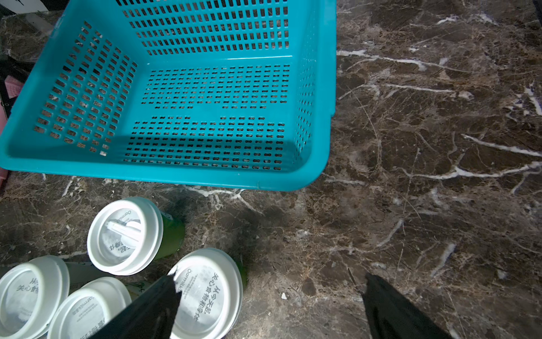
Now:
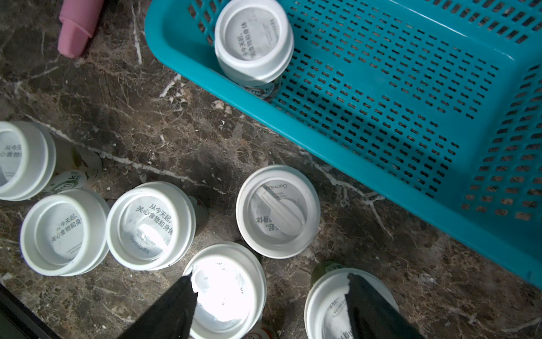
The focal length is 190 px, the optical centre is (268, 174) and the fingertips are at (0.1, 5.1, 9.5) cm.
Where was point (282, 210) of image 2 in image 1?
[129, 232]
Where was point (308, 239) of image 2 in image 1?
[154, 245]
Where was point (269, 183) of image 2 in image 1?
[116, 216]
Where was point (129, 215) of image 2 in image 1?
[11, 297]
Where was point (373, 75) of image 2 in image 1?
[210, 108]
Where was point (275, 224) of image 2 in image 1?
[126, 245]
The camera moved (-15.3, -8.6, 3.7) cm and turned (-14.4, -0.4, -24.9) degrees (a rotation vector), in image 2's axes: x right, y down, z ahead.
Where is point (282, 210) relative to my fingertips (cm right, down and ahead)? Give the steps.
Same point in image 1: (129, 232)
Lens distortion: small
Corrected for the turn = (129, 232) rotated by (14.4, 0.4, 24.9) degrees = (130, 122)
Disparity in x = 130 - 282 = -152 px
Pixels from centre = 130 - 268 = -138 px
Depth = (focal length * move right - pixels from centre * move ahead) / disparity = (190 * (-15.3) - (-138) * 3.7) / (-152) = (-2907 - (-510.6)) / (-152) = -2396.4 / (-152) = 15.8 cm
Right of the camera ~ 1.2 cm
Down from the camera ~ 2.8 cm
From the fingertips = (right, down, depth) - fingertips = (1.2, 2.8, 15.8) - (0.1, 5.1, 9.5) = (1.1, -2.3, 6.3) cm
Between the fingers? no
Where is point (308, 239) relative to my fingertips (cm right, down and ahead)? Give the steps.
Same point in image 1: (154, 245)
Lens distortion: small
Corrected for the turn = (154, 245) rotated by (14.4, 0.4, 24.9) degrees = (150, 144)
Disparity in x = 150 - 308 = -158 px
Pixels from centre = 150 - 268 = -118 px
Depth = (focal length * move right - pixels from centre * move ahead) / disparity = (190 * (-15.3) - (-118) * 3.7) / (-158) = (-2907 - (-436.6)) / (-158) = -2470.4 / (-158) = 15.6 cm
Right of the camera ~ 3.3 cm
Down from the camera ~ 5.0 cm
From the fingertips = (right, down, depth) - fingertips = (3.3, 5.0, 15.6) - (0.1, 5.1, 9.5) = (3.2, -0.1, 6.1) cm
Between the fingers? no
